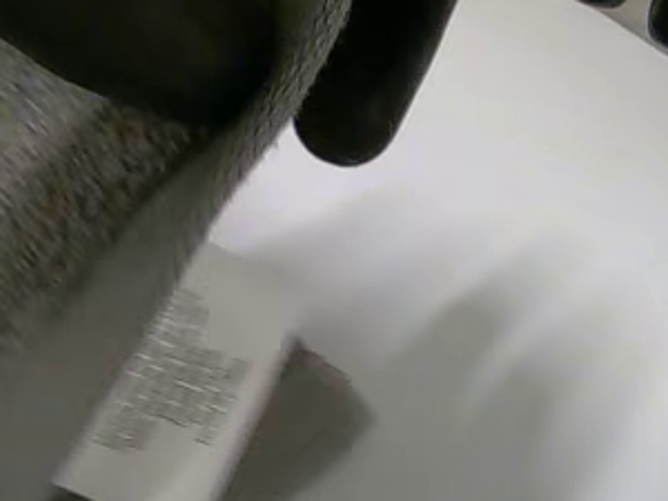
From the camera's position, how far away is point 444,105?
0.35 m

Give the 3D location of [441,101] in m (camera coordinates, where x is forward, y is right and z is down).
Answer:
(0.352, 0.044, -0.060)

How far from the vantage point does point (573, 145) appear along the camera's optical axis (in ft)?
1.23

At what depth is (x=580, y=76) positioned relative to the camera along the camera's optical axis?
0.45m

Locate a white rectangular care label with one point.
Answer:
(174, 397)

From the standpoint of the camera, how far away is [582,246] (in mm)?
304

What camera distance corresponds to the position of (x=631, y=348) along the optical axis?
26.9cm

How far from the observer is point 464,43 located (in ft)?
1.36

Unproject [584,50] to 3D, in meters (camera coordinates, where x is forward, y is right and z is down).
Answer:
(0.491, 0.141, -0.113)

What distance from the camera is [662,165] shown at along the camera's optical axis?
1.309 feet

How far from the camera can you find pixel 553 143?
1.201 ft
